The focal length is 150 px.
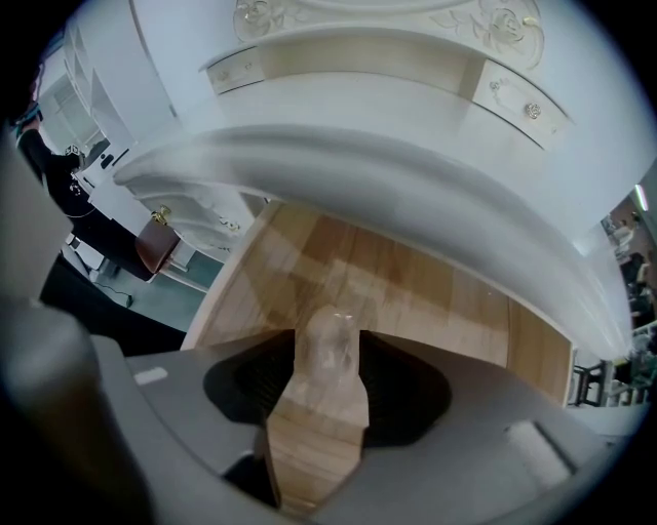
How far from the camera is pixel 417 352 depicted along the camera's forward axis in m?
0.06

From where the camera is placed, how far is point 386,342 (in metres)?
0.07

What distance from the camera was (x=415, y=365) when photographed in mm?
48

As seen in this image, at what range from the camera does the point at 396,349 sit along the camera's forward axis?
0.209ft

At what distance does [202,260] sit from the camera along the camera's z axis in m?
0.85

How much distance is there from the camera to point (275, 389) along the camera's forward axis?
0.242ft
